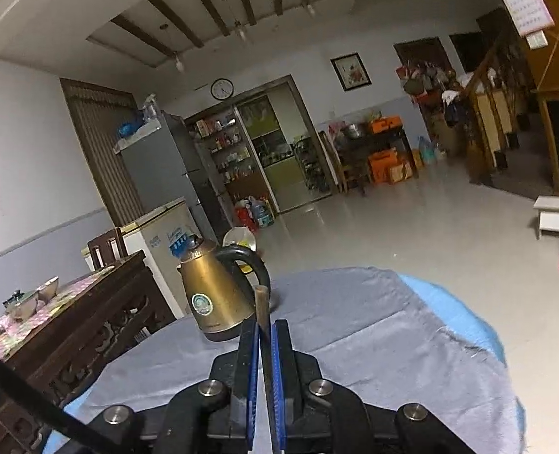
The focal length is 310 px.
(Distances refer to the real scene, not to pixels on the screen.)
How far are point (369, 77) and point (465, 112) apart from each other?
2212 millimetres

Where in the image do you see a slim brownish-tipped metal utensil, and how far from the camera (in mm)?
(262, 300), 125 mm

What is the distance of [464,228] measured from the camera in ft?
6.354

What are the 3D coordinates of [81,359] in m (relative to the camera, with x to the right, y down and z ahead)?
(-0.517, 0.342, 0.619)

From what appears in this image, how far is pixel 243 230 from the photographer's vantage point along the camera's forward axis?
111.03 inches

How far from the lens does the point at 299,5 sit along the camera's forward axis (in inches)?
130.00

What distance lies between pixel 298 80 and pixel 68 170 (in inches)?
138.01

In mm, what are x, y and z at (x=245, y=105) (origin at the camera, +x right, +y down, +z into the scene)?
(-529, -1999, 4676)

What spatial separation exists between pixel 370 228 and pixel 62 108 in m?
3.055

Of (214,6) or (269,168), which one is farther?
(269,168)

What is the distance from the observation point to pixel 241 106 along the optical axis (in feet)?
15.386

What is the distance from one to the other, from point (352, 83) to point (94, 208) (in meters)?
3.952

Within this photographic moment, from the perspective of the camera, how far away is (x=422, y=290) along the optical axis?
0.528 m

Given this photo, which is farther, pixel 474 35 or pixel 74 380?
pixel 474 35

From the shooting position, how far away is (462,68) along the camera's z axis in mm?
4040

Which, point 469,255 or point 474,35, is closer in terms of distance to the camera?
point 469,255

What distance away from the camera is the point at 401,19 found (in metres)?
3.891

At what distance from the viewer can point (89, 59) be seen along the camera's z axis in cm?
231.1
